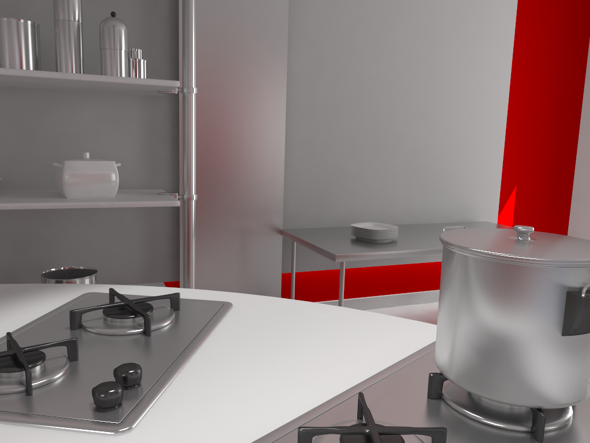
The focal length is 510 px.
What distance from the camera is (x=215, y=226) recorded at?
284 cm

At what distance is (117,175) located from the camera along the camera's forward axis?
2.28 meters

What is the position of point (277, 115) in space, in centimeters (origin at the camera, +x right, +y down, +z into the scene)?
(-10, -60, 288)

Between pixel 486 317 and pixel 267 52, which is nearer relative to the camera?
pixel 486 317

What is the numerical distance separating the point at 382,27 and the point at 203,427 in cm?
300

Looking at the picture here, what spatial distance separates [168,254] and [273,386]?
2.28 m

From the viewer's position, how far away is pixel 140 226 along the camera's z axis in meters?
2.76

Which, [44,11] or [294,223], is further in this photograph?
[294,223]

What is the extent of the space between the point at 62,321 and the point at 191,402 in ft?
1.17

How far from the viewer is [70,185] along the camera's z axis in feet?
7.16

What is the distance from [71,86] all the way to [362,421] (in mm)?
2213

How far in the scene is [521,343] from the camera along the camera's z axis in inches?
21.0

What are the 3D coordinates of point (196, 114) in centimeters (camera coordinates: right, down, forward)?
(-52, -57, 271)

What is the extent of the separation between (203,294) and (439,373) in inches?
21.7

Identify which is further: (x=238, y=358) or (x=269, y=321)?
(x=269, y=321)

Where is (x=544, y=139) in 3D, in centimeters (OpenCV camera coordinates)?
(204, -67, 417)

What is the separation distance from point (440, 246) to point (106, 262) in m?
1.76

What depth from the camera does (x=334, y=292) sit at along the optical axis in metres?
3.63

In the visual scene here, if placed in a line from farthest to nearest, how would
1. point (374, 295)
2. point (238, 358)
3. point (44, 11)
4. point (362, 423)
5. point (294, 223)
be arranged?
point (374, 295), point (294, 223), point (44, 11), point (238, 358), point (362, 423)

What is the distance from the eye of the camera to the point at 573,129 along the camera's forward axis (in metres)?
4.27

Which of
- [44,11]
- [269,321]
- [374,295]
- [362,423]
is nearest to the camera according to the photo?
[362,423]

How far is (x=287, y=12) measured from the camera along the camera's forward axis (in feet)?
9.23

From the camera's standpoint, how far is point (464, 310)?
1.87 feet
